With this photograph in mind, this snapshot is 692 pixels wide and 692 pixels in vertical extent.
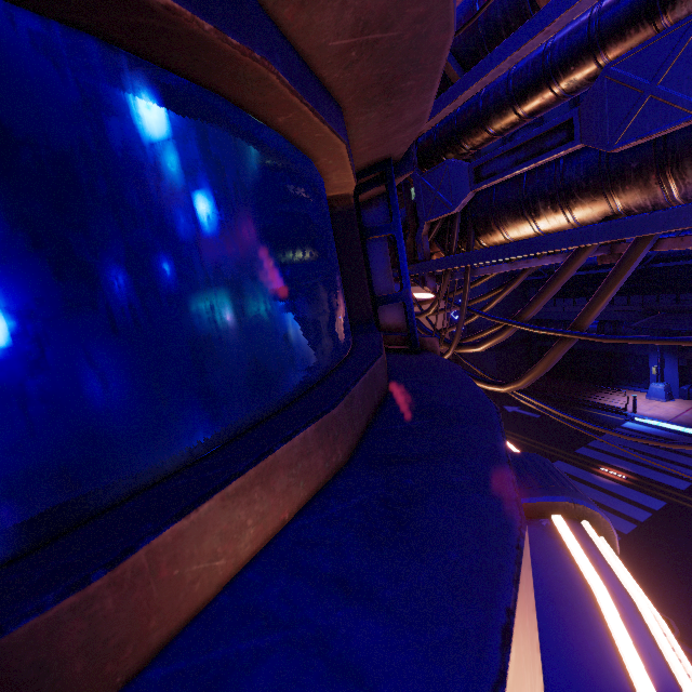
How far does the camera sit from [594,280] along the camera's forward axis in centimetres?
2458

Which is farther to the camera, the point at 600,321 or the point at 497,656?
the point at 600,321

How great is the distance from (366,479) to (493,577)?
1.39 ft

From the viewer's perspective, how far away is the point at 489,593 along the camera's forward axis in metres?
0.77

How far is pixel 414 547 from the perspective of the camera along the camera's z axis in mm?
872

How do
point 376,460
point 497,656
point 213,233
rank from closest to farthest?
point 497,656 < point 213,233 < point 376,460

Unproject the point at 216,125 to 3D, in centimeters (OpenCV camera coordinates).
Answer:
(-39, -67, 105)

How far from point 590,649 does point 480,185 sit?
486 centimetres

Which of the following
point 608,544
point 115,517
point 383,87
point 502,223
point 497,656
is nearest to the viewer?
point 497,656

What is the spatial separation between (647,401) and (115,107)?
2955 centimetres

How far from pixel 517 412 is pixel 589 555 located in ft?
84.4

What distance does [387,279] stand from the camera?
3.62 m

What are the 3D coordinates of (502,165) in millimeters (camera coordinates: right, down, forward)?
(1981, -2282, 4387)

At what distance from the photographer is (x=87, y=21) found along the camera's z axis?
0.73 metres

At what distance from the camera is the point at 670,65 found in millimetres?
2746

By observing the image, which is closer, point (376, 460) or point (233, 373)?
point (233, 373)

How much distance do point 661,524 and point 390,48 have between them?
18460 mm

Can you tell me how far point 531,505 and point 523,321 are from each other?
163 inches

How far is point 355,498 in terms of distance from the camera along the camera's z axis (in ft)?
3.35

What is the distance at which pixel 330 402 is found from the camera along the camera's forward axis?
46.3 inches

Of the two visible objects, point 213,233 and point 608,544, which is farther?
point 608,544

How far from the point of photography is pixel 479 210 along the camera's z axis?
5.27 metres

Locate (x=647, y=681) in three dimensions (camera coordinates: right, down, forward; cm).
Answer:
(95, 106, 109)
